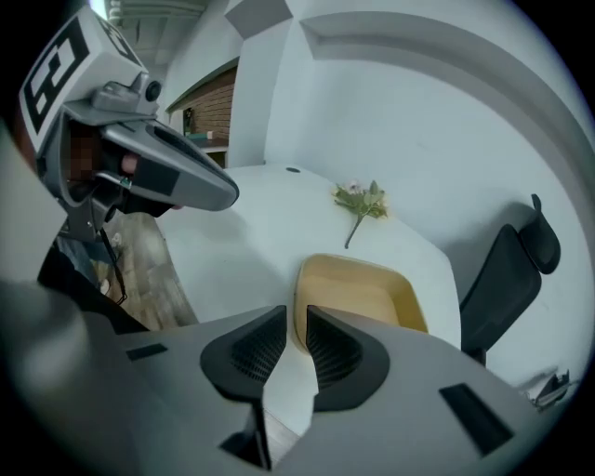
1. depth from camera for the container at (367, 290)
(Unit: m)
0.194 m
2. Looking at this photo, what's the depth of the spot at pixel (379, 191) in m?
0.368 m
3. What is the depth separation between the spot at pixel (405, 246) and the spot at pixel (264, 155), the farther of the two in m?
0.294 m
